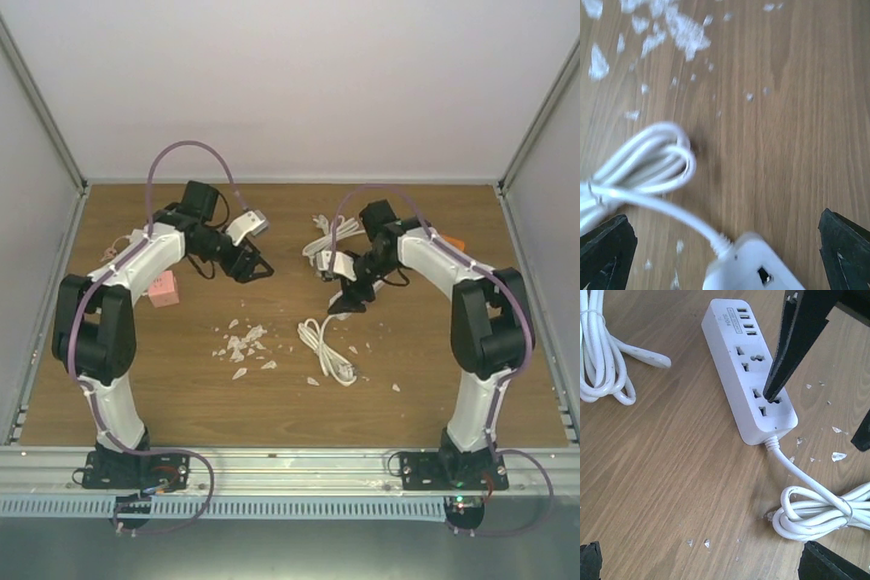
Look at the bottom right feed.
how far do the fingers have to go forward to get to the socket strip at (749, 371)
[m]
0.209 meters or so.
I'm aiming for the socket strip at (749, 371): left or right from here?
I'm going with right.
